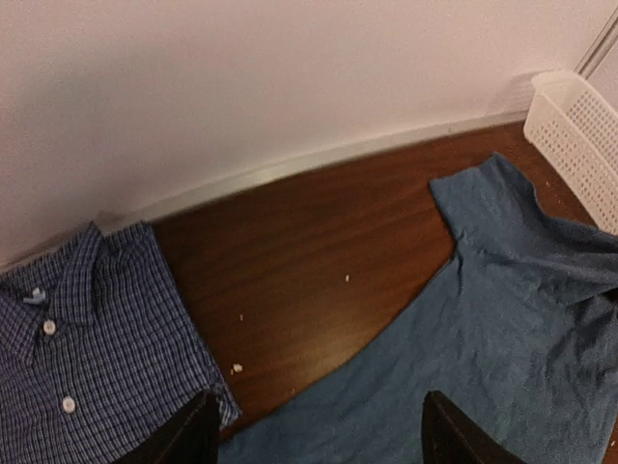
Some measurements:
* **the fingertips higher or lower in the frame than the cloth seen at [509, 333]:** lower
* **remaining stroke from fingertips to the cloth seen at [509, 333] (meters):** 0.185
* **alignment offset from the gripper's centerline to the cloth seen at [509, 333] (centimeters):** right: 21.6, then down: 13.8
